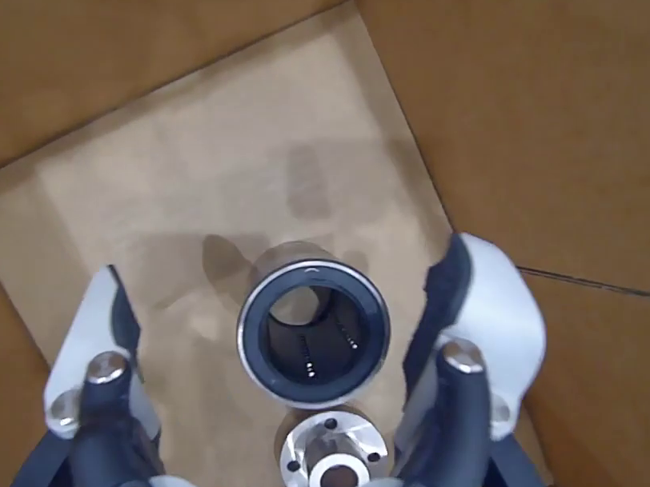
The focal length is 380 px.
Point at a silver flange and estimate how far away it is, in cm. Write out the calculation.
Position in the image: (334, 452)
Endpoints: (282, 474), (378, 432)
Apparent span = √((378 - 282)² + (474 - 432)²) = 105 px
Actual span ≈ 5.3 cm
Distance = focal length × actual span / apparent span = 380 × 5.3 / 105 = 19.2 cm
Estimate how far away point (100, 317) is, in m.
0.10
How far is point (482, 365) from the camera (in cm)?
7.3
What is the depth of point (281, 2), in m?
0.15
